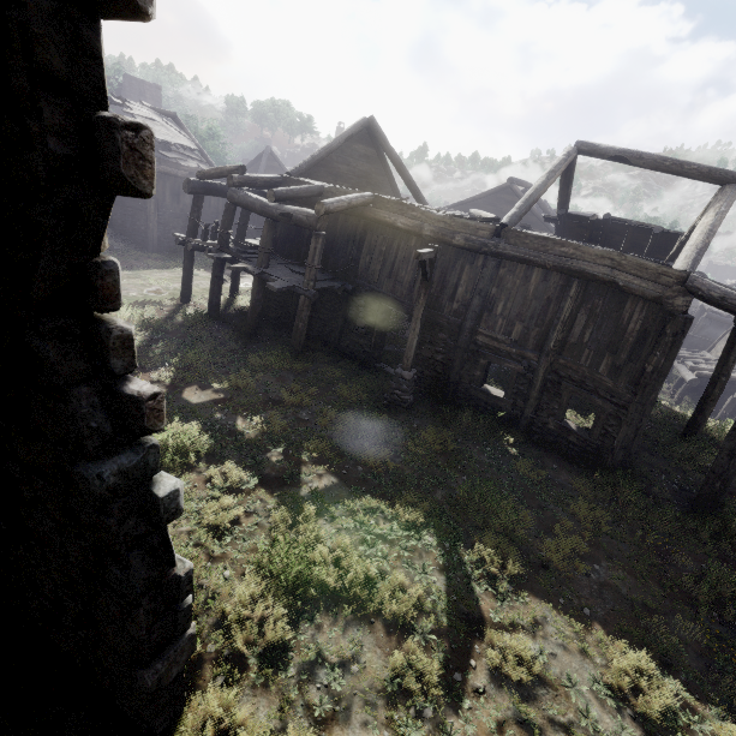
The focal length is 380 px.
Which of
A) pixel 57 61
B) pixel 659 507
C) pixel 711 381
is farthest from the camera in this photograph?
pixel 711 381

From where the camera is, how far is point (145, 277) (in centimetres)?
1858

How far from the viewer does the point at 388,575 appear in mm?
6260

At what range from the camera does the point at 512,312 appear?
11.1 metres

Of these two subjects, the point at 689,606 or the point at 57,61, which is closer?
the point at 57,61

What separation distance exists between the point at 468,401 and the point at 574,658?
24.3 ft

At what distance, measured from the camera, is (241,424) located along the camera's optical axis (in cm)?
937

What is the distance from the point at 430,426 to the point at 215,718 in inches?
304

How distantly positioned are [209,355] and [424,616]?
32.2 feet

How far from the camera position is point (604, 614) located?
6.43 meters

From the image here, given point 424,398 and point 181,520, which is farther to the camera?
point 424,398

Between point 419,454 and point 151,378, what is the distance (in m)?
7.63

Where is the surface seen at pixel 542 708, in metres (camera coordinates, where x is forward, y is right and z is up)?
(5.00, 2.26, -4.42)

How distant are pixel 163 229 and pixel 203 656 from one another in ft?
84.2

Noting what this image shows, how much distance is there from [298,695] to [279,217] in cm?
1204

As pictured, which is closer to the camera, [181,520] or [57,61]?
[57,61]

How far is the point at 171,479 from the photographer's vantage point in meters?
3.12

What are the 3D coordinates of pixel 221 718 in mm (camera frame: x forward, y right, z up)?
(4195, -1579, -3778)

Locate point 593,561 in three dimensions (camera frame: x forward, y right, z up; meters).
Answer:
(7.45, 4.39, -3.75)

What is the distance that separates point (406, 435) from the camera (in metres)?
10.3

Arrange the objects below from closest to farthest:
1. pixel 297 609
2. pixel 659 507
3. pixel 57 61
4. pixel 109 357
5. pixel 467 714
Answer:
pixel 57 61, pixel 109 357, pixel 467 714, pixel 297 609, pixel 659 507

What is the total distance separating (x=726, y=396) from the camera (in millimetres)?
24896

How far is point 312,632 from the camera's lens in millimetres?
5369
